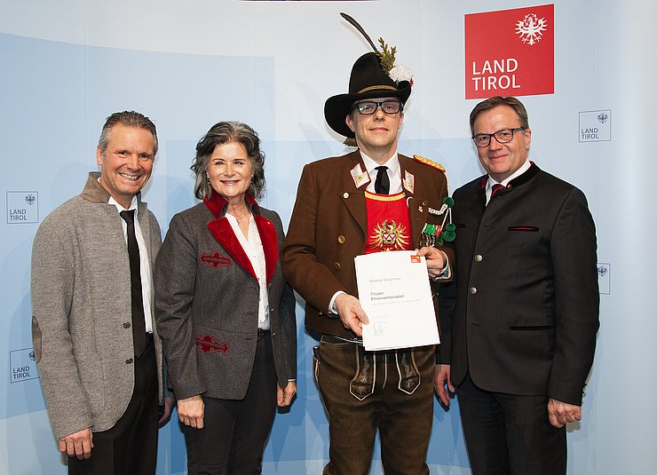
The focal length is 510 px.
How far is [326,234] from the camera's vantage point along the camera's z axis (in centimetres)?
234

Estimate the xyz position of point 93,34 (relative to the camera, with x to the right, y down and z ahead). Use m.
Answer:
(-1.36, -1.18, 2.99)

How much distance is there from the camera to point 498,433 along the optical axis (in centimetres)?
243

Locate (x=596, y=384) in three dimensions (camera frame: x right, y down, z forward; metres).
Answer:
(1.59, 0.88, 3.06)

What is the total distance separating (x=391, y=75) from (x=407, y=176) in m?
0.47

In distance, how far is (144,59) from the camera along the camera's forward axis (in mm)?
3113

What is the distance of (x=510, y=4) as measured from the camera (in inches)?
124

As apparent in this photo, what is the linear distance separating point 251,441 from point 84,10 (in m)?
2.56

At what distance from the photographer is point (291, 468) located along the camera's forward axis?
343 centimetres

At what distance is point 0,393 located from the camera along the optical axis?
2764 mm

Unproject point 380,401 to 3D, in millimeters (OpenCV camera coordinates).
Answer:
(236, 746, 2338)

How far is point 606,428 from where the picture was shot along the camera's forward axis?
304cm

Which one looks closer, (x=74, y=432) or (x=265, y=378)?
(x=74, y=432)

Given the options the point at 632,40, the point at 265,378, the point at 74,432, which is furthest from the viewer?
the point at 632,40

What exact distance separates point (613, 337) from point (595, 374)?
0.24 meters

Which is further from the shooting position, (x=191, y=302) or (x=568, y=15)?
(x=568, y=15)

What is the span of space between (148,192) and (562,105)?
257 centimetres

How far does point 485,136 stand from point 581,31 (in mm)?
1239

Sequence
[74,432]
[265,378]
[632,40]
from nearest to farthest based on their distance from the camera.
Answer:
1. [74,432]
2. [265,378]
3. [632,40]

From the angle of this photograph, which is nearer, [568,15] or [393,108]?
[393,108]

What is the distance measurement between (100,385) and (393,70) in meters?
1.86

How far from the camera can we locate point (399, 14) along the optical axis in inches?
128

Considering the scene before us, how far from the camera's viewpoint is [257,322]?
235cm
